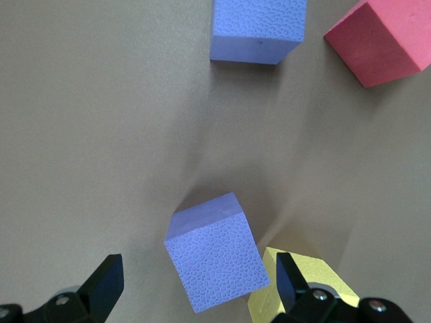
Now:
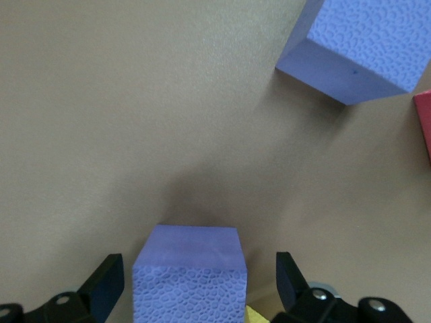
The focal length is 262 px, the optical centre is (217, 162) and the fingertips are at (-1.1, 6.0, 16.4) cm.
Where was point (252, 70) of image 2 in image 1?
[193, 69]
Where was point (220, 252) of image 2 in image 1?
[223, 210]
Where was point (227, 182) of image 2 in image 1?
[211, 159]
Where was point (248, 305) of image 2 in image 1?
[268, 245]
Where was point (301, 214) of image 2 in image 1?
[278, 160]
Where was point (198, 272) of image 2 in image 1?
[210, 227]
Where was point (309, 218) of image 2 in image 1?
[285, 161]
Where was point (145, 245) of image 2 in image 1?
[168, 228]
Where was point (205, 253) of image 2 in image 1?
[212, 214]
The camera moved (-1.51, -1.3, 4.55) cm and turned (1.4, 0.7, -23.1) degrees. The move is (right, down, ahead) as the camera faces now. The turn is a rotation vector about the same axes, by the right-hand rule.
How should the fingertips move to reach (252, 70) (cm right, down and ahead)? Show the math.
Match in image 1: (193, 69)
Lens distortion: small
Without the rotation = (193, 69) rotated by (-1.4, -0.7, 23.1) degrees = (227, 73)
Parallax in x = 227 − 252 = -25 px
Pixels from centre = 227 − 217 = 10 px
Depth = (focal length × move right − pixels from centre × move ahead) ÷ parallax = (262 × (-1.51) − 10 × 4.55) ÷ (-25) = (-395.62 − 45.5) ÷ (-25) = -441.12 ÷ (-25) = 17.6 cm
Right of the camera = (x − centre x) × depth ÷ focal length = (252 − 217) × 17.6 ÷ 262 = 2.4 cm
Down from the camera = (y − centre y) × depth ÷ focal length = (70 − 162) × 17.6 ÷ 262 = -6.2 cm
Offset = (right, down, depth) − fingertips = (2.4, -6.2, 17.6) − (-1.1, 6.0, 16.4) = (3.5, -12.2, 1.2) cm
Between the fingers? no
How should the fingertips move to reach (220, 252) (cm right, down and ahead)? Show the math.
Match in image 1: (223, 210)
Lens distortion: small
Without the rotation = (223, 210) rotated by (-1.4, -0.7, 23.1) degrees = (199, 214)
Parallax in y = 214 − 252 = -38 px
Pixels from centre = 214 − 162 = 52 px
Depth = (focal length × move down − pixels from centre × move ahead) ÷ parallax = (262 × (-1.3) − 52 × 4.55) ÷ (-38) = (-340.6 − 236.6) ÷ (-38) = -577.2 ÷ (-38) = 15.2 cm
Right of the camera = (x − centre x) × depth ÷ focal length = (220 − 217) × 15.2 ÷ 262 = 0.2 cm
Down from the camera = (y − centre y) × depth ÷ focal length = (252 − 162) × 15.2 ÷ 262 = 5.2 cm
Offset = (right, down, depth) − fingertips = (0.2, 5.2, 15.2) − (-1.1, 6.0, 16.4) = (1.3, -0.8, -1.2) cm
Between the fingers? yes
